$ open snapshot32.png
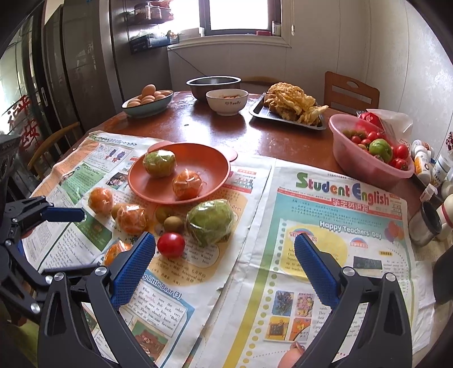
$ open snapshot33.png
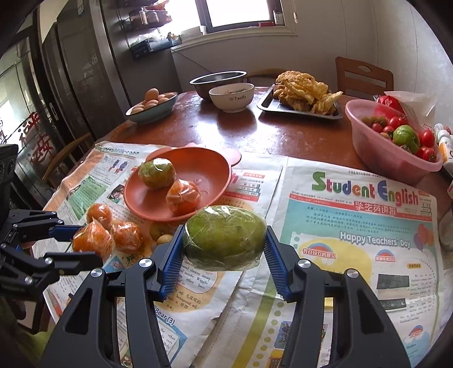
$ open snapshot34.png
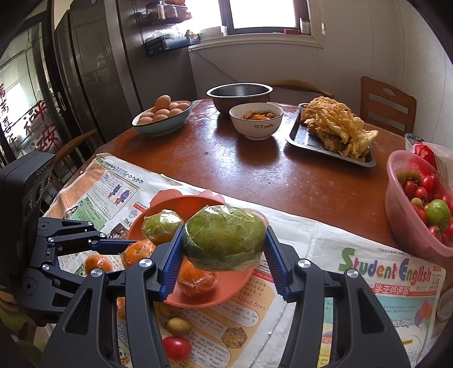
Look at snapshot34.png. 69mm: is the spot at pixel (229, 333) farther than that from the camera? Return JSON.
{"value": true}
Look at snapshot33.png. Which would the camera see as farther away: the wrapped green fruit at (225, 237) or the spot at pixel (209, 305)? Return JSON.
{"value": "spot at pixel (209, 305)"}
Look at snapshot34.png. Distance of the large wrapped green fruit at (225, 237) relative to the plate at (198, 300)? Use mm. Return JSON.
{"value_mm": 96}
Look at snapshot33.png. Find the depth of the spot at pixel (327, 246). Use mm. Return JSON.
{"value_mm": 146}
